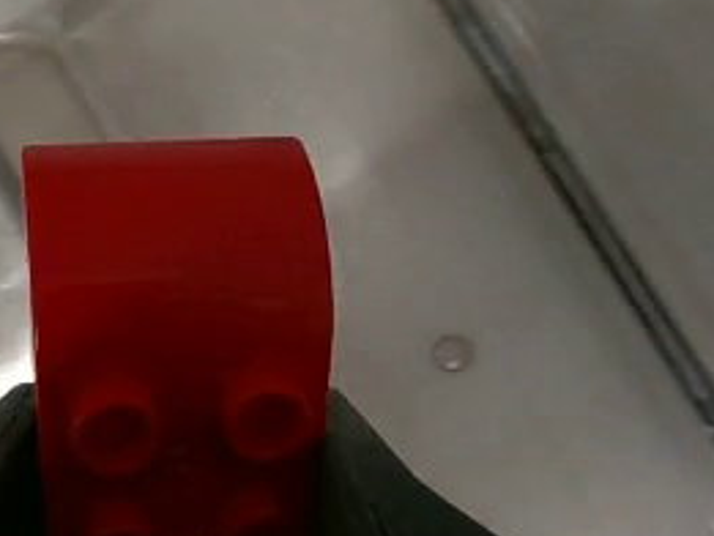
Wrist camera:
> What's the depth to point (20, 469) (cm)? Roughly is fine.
12 centimeters
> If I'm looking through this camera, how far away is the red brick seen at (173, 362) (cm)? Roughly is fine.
12 centimeters
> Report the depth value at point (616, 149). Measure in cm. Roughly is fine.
23 centimeters
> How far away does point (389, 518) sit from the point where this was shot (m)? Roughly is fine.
0.10 meters
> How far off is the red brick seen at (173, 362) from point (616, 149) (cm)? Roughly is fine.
13 centimeters
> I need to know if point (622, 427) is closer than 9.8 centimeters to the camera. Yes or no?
no
